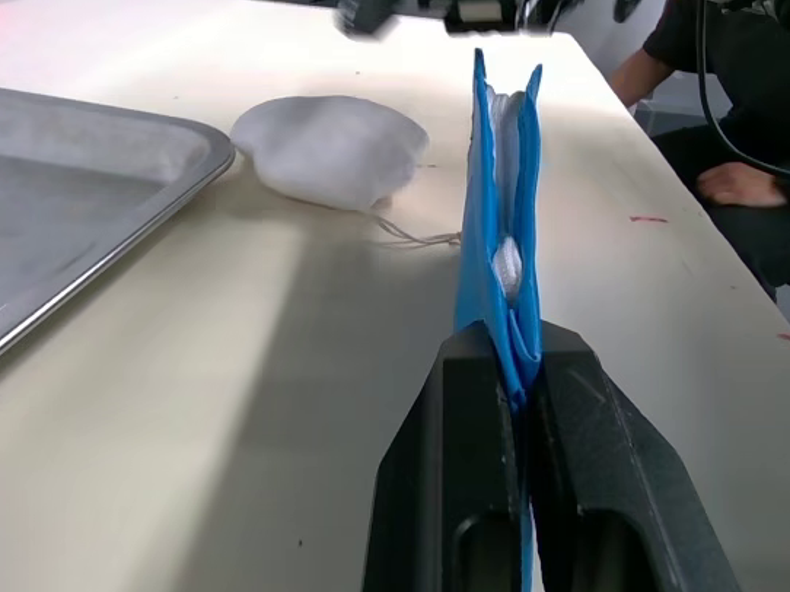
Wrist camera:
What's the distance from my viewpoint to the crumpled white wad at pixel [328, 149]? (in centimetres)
26.8
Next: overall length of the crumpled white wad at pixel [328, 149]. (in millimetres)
92
